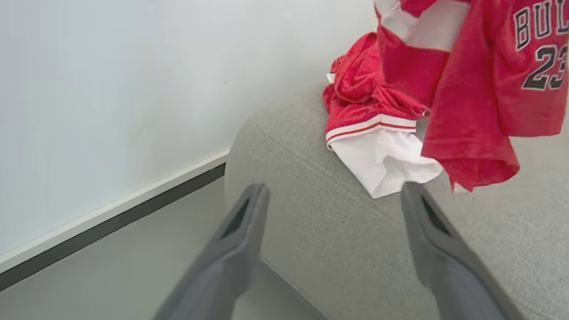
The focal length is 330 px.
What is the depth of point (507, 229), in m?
0.37
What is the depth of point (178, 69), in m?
0.61
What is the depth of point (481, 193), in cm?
39.7
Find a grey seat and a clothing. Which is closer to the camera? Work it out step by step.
Grey seat: pixel (535, 232), depth ~ 36.8 cm
Clothing: pixel (488, 43), depth ~ 23.7 cm
Compare the depths: 23.7 < 36.8
Closer to the camera: clothing
